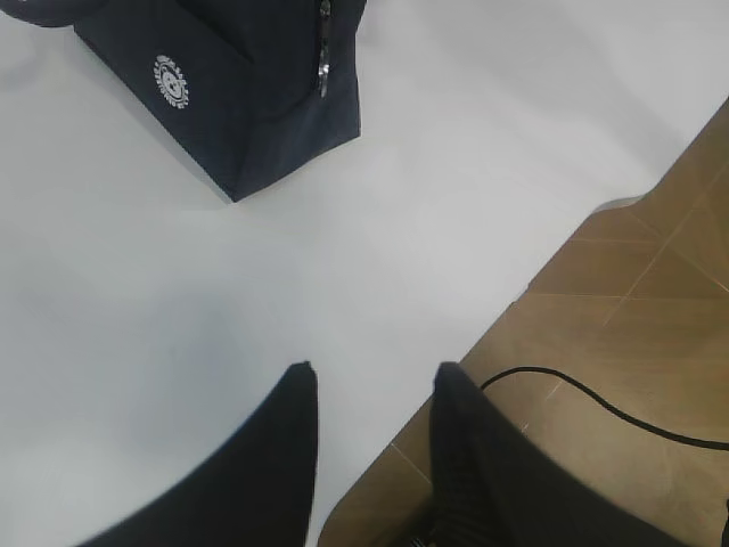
Q: How far off is point [363, 513] from whoever took this picture? Reply in plain English.
A: I'd say 1009 mm.
Q: Compared with point [592, 452], is point [333, 430] farther from the camera? True or false?
A: False
Q: please estimate depth for point [299, 483]
Reply in plain English.
A: 95 mm or so.
Q: In this photo, does point [705, 215] lie less than 4000 mm from the point the shot was taken from? True or false?
A: True
Q: Could you check if point [650, 389] is closer to the camera than 2000 mm? True or false?
A: True
Q: How far away from the viewer does point [723, 261] sit? Reply in plain English.
A: Depth: 1371 mm.
